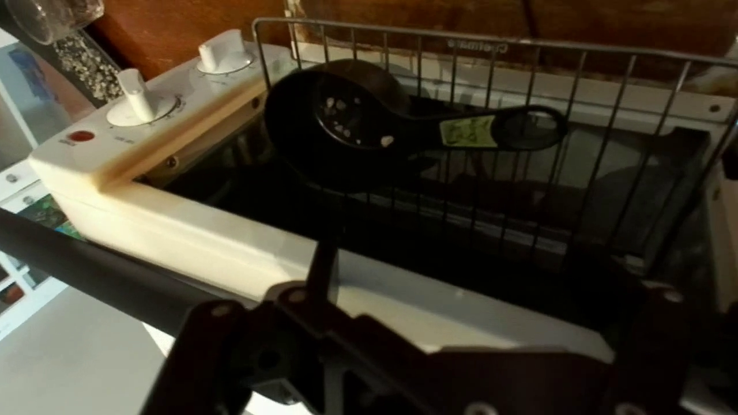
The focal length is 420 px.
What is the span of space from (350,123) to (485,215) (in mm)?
130

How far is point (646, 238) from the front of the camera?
0.279 meters

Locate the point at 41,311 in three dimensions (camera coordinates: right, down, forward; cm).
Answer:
(-130.3, 40.5, 167.0)

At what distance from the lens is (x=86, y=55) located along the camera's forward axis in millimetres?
447

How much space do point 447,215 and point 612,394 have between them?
263mm

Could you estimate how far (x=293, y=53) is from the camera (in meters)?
0.301

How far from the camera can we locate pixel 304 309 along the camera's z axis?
4.27 inches

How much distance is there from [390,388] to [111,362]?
1.767 m

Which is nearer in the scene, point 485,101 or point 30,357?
point 485,101

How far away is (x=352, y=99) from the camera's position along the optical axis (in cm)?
25.2

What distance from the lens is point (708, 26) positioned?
22.6cm

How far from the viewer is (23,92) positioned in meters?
1.563

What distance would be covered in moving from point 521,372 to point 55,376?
6.061 feet

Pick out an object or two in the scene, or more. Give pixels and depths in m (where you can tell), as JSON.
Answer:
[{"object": "black scoop", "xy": [404, 132]}, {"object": "wire rack", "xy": [582, 52]}, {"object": "knobs", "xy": [141, 106], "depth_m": 0.233}, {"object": "green label", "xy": [467, 131]}]

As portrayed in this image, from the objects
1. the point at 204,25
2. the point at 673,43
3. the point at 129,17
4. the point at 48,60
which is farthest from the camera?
the point at 48,60

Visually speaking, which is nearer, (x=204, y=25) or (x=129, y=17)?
(x=204, y=25)

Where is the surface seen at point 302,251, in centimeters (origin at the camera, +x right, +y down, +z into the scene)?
(-2.9, 1.8, 17.4)

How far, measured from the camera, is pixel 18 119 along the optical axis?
1.550m
